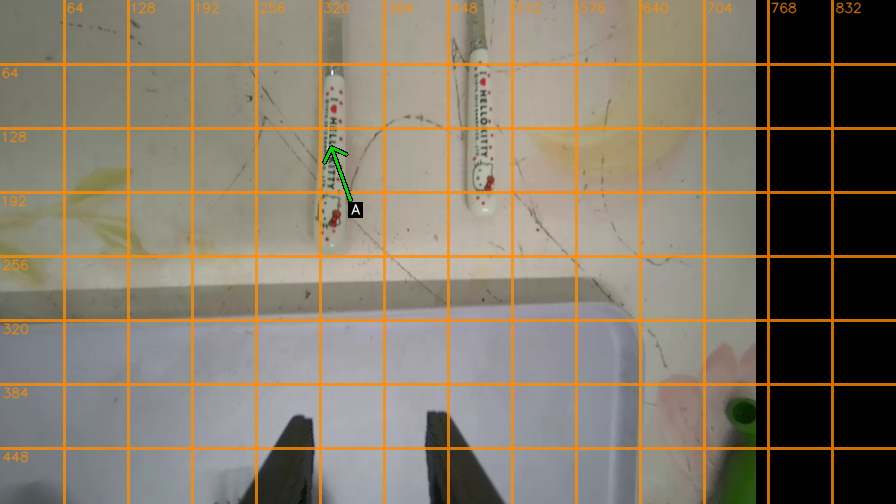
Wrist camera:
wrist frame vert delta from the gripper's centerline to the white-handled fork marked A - Up 4.8 centimeters.
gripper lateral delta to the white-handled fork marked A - Left 1.9 centimeters.
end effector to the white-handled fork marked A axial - 10.7 centimeters.
